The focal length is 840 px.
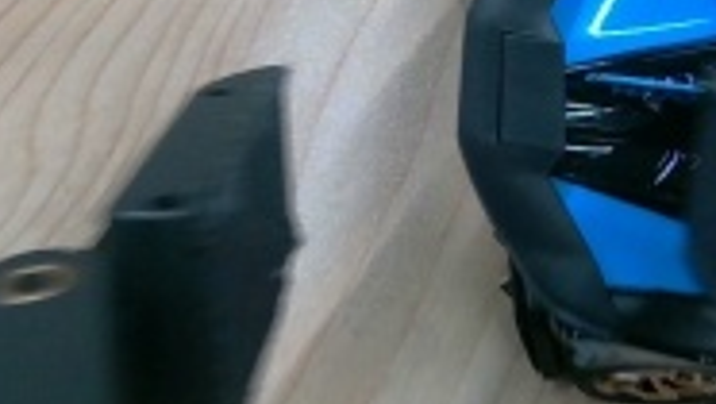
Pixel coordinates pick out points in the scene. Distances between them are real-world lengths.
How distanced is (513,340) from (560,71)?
4.3 cm

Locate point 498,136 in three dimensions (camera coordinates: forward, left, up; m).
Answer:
(0.099, -0.017, 0.008)

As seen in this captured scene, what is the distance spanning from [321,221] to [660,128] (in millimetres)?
55

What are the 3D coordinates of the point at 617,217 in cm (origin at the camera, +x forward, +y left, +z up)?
(9.7, -3.1, -0.2)

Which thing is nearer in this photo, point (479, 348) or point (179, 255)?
point (179, 255)

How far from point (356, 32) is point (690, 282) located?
78 millimetres

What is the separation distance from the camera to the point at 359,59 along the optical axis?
14.6 centimetres

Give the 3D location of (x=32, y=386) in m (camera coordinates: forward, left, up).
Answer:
(0.062, 0.023, -0.013)

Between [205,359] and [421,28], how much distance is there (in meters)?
0.09

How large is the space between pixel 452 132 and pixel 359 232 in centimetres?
2.4

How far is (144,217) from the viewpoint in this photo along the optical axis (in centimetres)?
7.4

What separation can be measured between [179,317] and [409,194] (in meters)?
0.06

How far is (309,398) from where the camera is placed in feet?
0.39

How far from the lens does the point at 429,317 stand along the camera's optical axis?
126 millimetres

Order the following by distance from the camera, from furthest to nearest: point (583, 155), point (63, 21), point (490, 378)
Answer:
point (63, 21) > point (490, 378) > point (583, 155)

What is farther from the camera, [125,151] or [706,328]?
[125,151]

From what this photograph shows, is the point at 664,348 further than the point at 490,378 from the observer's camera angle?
No

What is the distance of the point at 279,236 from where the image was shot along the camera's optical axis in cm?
9.4

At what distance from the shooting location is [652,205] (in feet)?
0.32

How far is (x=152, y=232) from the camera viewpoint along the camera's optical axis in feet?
0.24

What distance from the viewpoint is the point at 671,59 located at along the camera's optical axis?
104mm

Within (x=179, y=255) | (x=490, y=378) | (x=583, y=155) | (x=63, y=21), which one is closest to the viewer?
(x=179, y=255)

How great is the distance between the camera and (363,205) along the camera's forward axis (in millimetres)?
133
